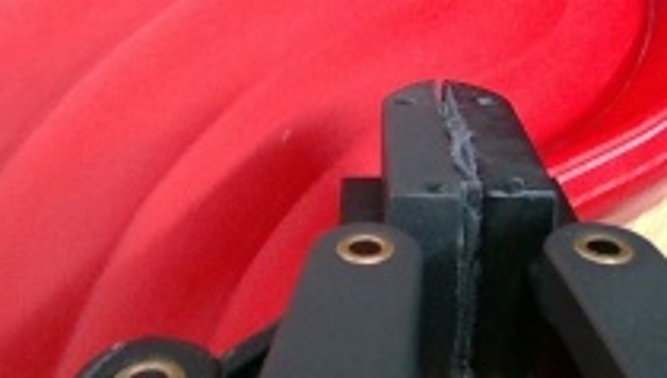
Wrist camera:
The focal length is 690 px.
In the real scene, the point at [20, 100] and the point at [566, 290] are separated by 8.2 centimeters, point to point.
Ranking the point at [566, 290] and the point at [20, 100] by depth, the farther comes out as the point at [20, 100].
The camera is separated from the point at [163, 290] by 10.7 centimeters.
